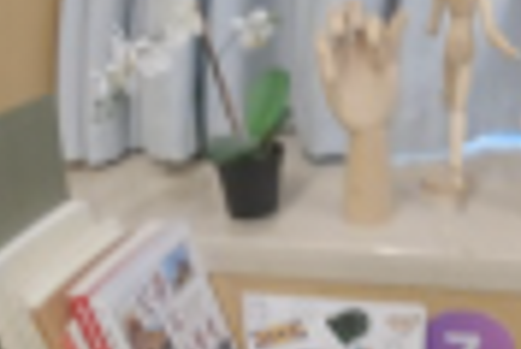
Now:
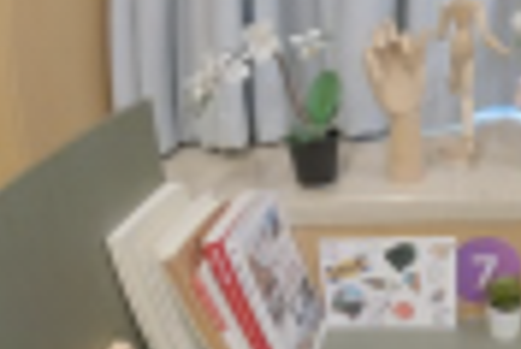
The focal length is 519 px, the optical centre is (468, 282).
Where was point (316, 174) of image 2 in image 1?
[251, 203]
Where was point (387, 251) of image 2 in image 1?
[331, 318]
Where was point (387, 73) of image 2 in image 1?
[345, 71]
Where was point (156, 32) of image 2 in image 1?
[109, 18]
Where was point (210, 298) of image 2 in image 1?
out of view
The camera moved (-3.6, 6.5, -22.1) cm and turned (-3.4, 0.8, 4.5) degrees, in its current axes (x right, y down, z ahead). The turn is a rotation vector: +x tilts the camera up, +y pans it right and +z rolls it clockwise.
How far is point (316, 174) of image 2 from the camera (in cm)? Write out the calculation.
Same point in image 1: (251, 203)
Lens distortion: too large to triangulate
Depth ≈ 77.6 cm
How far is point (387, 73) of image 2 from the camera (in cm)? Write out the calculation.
Same point in image 1: (345, 71)
Lens distortion: too large to triangulate
Depth ≈ 70.5 cm
